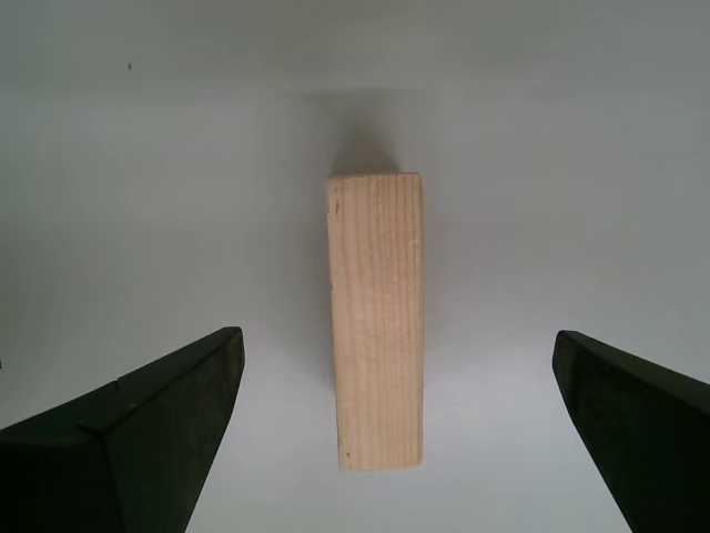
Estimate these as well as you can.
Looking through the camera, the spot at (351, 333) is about 0.158 meters away.
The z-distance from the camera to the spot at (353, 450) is 0.168 meters.
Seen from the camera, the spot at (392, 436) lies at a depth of 0.167 meters.
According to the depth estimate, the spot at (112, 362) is 0.226 meters from the camera.
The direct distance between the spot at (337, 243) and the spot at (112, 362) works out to 0.155 meters.
